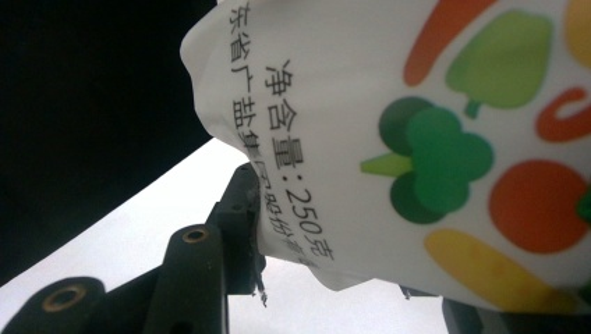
Which has the lower depth value, pixel (239, 316) or pixel (89, 265)?
pixel (239, 316)
In terms of depth, which comes first from the camera: pixel (315, 294) or pixel (232, 221)?
pixel (232, 221)
Could you estimate how far pixel (96, 238) is from the camera? Report lengths in inches.
12 in
